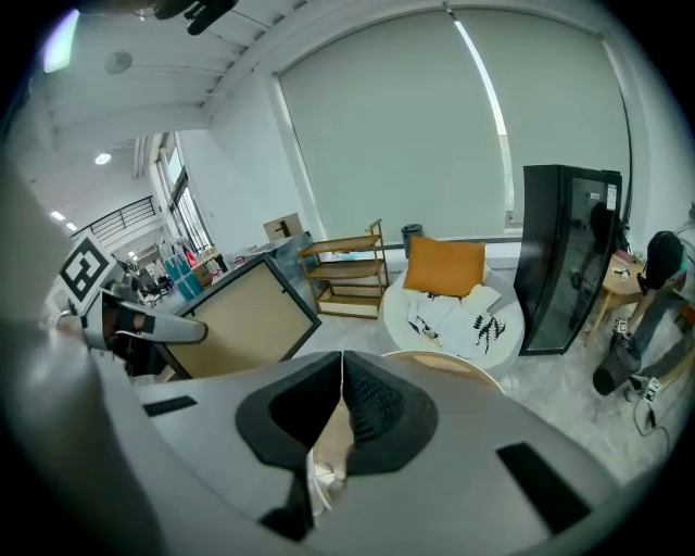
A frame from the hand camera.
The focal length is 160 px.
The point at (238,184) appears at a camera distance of 163.1cm.
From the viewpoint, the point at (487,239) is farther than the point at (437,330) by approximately 23.1cm.
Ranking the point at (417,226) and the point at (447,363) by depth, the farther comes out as the point at (417,226).
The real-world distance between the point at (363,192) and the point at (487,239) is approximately 116.0cm.
